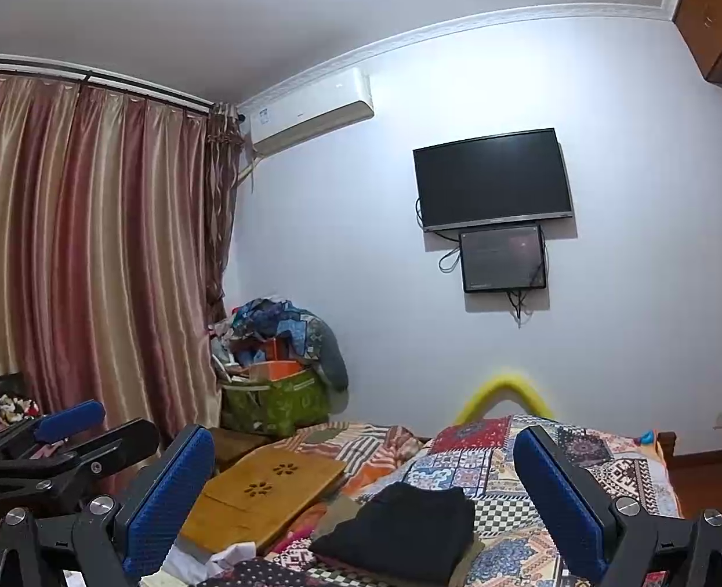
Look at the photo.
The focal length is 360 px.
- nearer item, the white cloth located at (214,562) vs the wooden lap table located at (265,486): white cloth
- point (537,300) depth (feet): 5.0
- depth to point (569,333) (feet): 4.8
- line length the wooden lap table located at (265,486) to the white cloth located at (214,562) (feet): 1.2
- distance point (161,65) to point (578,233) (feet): 8.0
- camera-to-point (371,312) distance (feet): 6.4
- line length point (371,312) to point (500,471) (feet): 4.2
